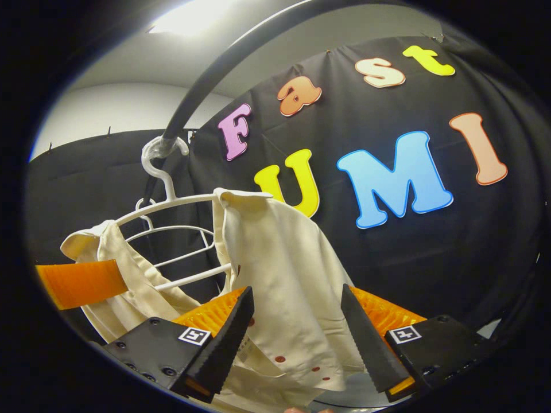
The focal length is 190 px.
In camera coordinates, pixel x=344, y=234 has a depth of 635 mm.
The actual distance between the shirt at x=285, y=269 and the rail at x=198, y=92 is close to 236 mm.
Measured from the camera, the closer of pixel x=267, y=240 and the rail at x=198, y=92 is the rail at x=198, y=92.
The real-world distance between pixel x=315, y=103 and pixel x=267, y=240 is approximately 695 mm.
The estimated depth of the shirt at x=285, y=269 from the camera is 221 mm.
